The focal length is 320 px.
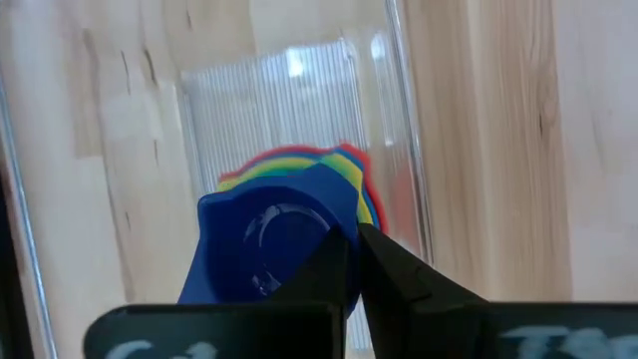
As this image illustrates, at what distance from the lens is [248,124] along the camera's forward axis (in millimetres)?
216

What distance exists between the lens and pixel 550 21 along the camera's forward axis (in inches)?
7.07

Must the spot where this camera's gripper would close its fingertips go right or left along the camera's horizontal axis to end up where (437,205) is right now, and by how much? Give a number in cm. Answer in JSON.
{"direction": "right", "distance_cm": 6.1}

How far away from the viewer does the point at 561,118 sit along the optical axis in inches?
7.19

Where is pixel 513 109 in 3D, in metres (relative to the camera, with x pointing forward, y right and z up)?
(0.187, 0.112, 0.043)

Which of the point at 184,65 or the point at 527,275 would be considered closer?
the point at 527,275

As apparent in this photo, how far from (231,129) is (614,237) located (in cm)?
24.1

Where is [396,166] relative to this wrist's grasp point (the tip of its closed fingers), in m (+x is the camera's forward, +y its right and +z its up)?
(0.092, 0.036, 0.030)

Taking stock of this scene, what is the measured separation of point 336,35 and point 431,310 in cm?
18.7

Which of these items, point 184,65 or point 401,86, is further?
point 184,65

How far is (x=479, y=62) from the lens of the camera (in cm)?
18.8

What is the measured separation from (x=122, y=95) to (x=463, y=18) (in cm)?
23.4

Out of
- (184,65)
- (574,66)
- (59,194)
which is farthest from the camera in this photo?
(59,194)

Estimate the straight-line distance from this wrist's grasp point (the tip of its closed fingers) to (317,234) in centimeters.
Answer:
1.4

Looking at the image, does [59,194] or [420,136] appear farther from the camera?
[59,194]

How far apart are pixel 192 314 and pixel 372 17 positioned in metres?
0.20

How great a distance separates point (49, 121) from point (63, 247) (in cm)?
9.9

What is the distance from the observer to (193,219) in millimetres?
229

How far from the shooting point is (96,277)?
0.25 meters

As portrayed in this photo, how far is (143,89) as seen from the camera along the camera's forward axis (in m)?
0.23

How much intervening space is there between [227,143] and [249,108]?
0.03 meters

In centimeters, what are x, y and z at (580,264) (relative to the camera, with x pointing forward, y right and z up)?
(18.7, 15.2, -4.8)

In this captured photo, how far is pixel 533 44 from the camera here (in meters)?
0.18

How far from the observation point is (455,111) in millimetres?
193

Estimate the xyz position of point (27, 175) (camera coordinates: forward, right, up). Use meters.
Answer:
(0.253, -0.234, 0.006)

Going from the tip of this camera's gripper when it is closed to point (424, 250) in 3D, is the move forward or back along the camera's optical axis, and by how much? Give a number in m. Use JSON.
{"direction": "forward", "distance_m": 0.093}

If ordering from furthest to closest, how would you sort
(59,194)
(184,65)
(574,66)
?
(59,194), (184,65), (574,66)
